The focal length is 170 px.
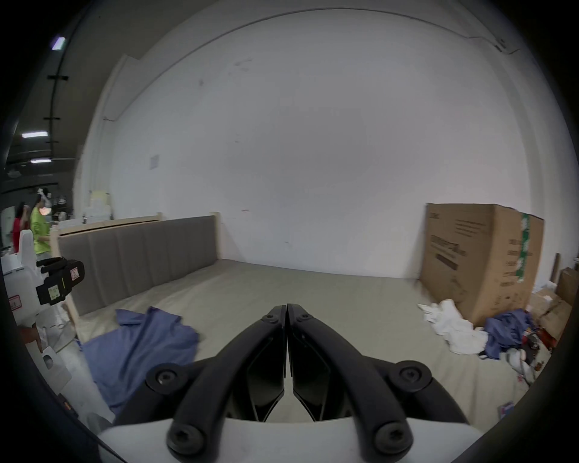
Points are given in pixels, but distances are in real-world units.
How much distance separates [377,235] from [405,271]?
1.070 feet

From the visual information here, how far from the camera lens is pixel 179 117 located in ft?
4.43

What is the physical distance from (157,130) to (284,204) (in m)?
2.00

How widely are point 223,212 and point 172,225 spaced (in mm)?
474

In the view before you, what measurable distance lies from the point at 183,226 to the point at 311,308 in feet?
2.94

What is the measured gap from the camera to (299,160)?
3.506 ft

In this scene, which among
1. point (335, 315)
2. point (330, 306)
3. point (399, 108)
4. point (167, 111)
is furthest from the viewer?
point (167, 111)

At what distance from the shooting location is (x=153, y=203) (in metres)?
1.62

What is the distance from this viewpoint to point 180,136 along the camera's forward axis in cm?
136.9

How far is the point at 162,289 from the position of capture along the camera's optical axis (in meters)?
0.72

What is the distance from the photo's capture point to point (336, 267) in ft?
3.59

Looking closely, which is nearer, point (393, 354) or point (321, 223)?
point (393, 354)

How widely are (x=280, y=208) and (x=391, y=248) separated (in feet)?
2.57

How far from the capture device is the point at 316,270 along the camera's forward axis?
3.768ft

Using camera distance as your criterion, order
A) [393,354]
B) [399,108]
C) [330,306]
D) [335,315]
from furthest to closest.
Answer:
[399,108] > [330,306] > [335,315] > [393,354]

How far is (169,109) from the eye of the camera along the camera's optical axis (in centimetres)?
138.7

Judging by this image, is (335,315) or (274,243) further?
(274,243)

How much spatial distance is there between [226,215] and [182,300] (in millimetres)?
790

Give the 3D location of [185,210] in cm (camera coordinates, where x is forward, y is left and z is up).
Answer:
(144.9, 100.9, 20.7)

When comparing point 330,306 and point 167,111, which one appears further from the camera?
point 167,111

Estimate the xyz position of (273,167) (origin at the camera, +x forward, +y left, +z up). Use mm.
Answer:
(1128, 109, 448)

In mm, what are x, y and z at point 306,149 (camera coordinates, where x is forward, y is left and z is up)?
(1044, -108, 540)

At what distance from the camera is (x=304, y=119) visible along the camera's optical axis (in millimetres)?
1010
